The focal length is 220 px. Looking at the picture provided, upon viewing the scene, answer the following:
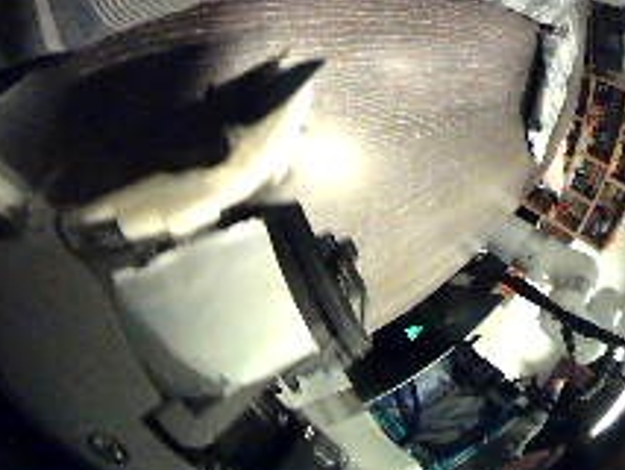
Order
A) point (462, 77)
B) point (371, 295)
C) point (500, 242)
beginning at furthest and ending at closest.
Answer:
point (500, 242) > point (371, 295) > point (462, 77)

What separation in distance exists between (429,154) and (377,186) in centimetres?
3.4

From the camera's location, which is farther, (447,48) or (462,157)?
(462,157)

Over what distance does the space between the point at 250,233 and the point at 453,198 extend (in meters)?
0.13

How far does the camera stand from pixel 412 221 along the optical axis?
127 mm

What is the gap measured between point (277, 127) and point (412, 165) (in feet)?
0.22

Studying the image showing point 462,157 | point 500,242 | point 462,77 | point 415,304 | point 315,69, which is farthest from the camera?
point 500,242

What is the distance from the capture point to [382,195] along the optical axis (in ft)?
0.32

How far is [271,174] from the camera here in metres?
0.07

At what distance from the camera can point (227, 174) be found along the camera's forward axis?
0.208 ft

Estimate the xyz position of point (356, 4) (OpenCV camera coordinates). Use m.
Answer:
(0.013, -0.064, 0.039)

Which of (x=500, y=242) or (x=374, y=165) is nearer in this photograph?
(x=374, y=165)

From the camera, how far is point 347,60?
0.168ft

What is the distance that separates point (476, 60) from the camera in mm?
69

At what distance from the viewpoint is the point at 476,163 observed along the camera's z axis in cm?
12.4

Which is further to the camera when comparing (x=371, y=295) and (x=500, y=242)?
(x=500, y=242)

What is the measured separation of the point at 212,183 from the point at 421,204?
10.7 cm

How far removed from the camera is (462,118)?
0.09m

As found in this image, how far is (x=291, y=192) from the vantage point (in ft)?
0.25

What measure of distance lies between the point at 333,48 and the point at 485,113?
112 millimetres

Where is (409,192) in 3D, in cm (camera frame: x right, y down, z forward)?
(4.9, -1.9, 10.7)

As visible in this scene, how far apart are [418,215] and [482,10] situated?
11.9 centimetres

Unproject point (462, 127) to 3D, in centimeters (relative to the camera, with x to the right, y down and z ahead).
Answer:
(8.2, -5.0, 9.4)
